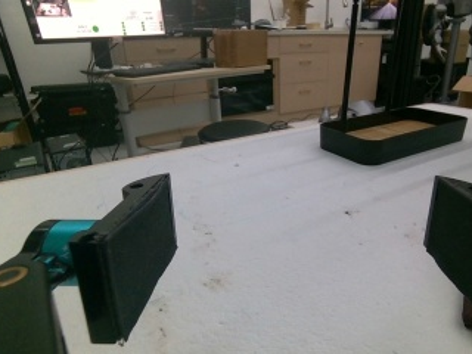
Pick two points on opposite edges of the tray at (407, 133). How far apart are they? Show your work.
Actual size: about 19.9 cm
Edges: (324, 148), (466, 122)
Apparent size = sqrt((466 - 324)^2 + (148 - 122)^2) = 144 px
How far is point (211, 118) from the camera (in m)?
2.081
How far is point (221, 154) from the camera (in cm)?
41.3
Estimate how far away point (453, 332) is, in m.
0.158
